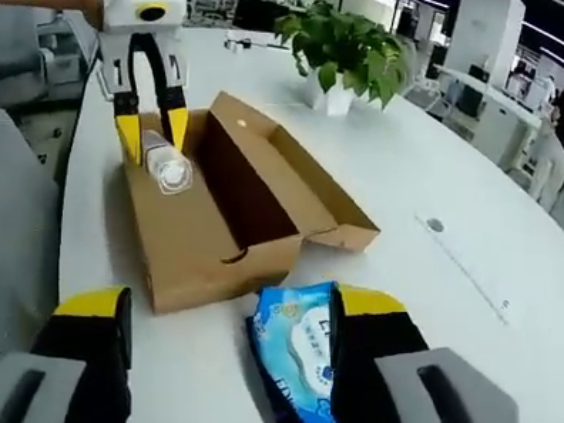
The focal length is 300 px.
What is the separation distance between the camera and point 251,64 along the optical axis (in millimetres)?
1032

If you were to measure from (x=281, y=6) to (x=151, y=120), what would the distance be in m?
2.785

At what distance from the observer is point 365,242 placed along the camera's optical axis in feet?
1.315

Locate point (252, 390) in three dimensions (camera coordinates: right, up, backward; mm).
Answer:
(-20, -179, -258)

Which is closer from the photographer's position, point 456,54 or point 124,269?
point 124,269

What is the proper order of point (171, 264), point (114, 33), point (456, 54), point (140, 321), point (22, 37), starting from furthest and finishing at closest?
point (456, 54) > point (22, 37) > point (171, 264) > point (140, 321) > point (114, 33)

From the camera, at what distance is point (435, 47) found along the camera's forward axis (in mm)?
4544

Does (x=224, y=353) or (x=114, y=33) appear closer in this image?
(x=114, y=33)

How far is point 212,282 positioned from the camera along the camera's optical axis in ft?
0.926

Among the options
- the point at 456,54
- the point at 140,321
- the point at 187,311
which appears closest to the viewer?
the point at 140,321

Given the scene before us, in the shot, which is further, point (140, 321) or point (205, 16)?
point (205, 16)

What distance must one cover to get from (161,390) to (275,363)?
11.0cm

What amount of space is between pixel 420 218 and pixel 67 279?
0.567 m

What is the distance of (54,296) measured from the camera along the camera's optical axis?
11.31 inches

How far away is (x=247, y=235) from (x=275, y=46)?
132.1 centimetres

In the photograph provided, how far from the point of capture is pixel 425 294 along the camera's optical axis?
0.396m

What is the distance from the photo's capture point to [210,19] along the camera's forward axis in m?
4.518

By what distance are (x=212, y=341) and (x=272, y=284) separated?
0.315ft

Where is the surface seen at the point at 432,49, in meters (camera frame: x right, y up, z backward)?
(3.028, 2.866, -4.605)

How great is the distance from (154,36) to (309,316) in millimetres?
316

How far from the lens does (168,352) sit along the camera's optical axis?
26.4 cm

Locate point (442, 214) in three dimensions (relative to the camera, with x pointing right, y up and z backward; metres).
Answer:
(0.330, -0.019, -0.555)

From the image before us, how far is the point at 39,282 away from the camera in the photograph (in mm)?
266
